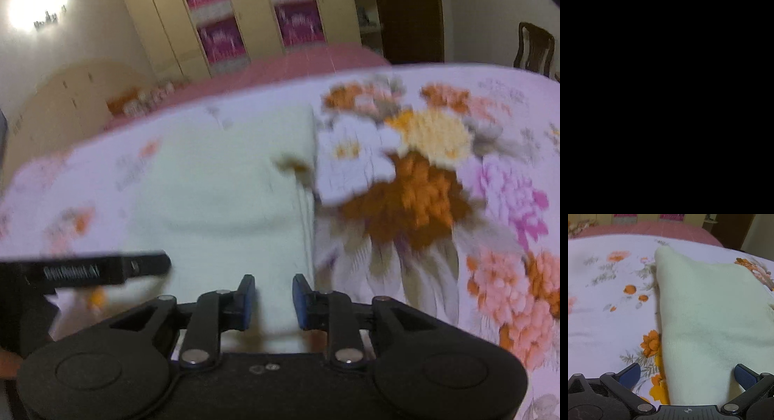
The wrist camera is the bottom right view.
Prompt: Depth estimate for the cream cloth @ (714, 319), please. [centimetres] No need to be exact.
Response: approximately 17 cm

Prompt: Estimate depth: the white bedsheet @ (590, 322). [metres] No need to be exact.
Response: approximately 0.18 m

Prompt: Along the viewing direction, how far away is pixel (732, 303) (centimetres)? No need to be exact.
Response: approximately 20 cm

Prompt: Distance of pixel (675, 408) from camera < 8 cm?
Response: yes

